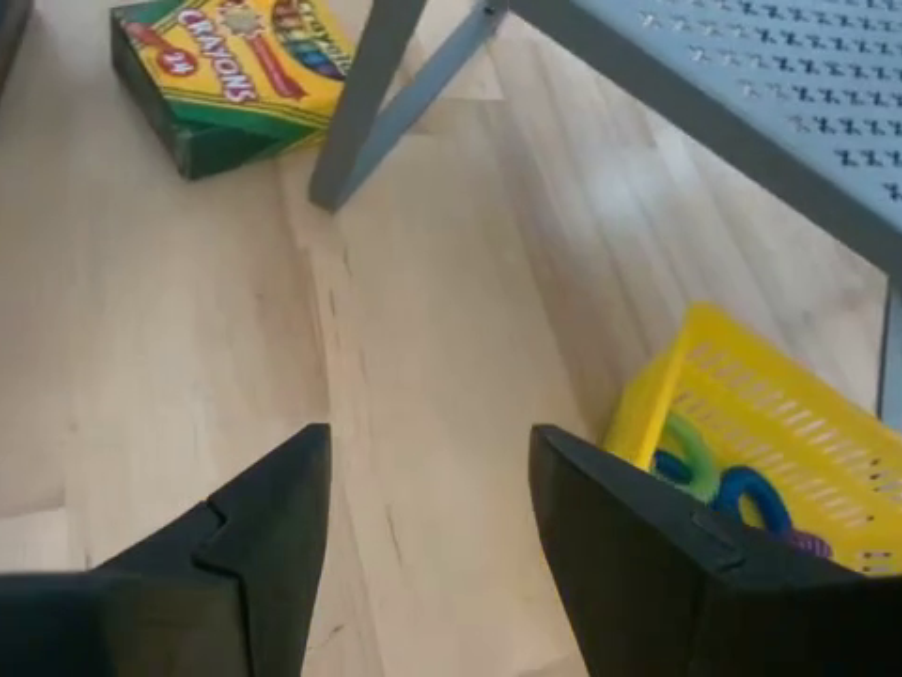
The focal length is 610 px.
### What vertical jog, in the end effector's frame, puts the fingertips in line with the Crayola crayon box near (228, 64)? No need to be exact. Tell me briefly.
You'd move 8 cm up.

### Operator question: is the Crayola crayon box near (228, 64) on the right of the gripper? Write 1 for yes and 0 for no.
0

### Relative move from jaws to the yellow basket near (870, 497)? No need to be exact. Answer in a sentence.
Seen from the gripper's frame, the fingertips reach the yellow basket by moving 20 cm right, 10 cm down and 12 cm forward.

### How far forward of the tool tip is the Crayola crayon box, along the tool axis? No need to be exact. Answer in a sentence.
Along the gripper's pointing direction, the Crayola crayon box lies ahead of the fingertips by 18 cm.

